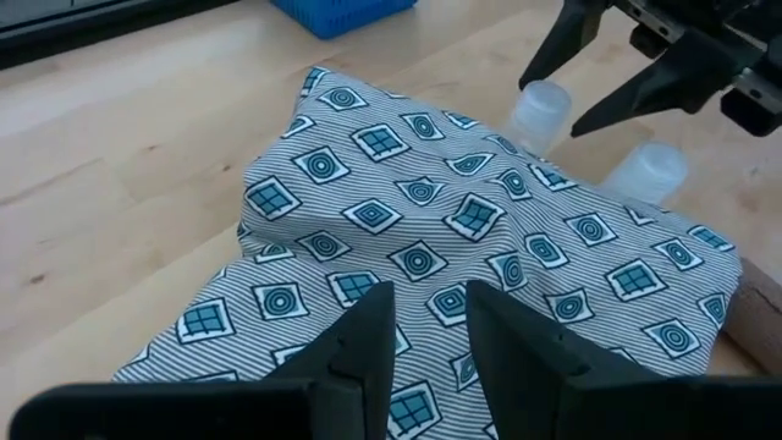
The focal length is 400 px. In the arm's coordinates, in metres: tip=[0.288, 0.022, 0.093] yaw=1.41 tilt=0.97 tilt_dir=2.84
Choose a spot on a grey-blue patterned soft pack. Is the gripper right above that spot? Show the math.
Grey-blue patterned soft pack: pixel (441, 232)
Spot straight below the gripper: (399, 340)
Offset right in the picture ≈ 0.016 m
Offset up in the picture ≈ 0.043 m
Picture right, in the arm's axes = (cos(yaw), sin(yaw)) = (cos(1.41), sin(1.41)) = (0.160, 0.987)
Picture up, in the arm's axes = (-sin(yaw), cos(yaw)) = (-0.987, 0.160)
Move = offset right × picture right + offset up × picture up = 0.016 × (0.160, 0.987) + 0.043 × (-0.987, 0.160) = (-0.040, 0.023) m
Target = tip + move = (0.288, 0.022) + (-0.040, 0.023) = (0.248, 0.045) m
Distance to move = √((-0.040)² + 0.023²) = 0.046 m
Lined up (within 0.02 m)? 0.046 ≥ 0.02, so no
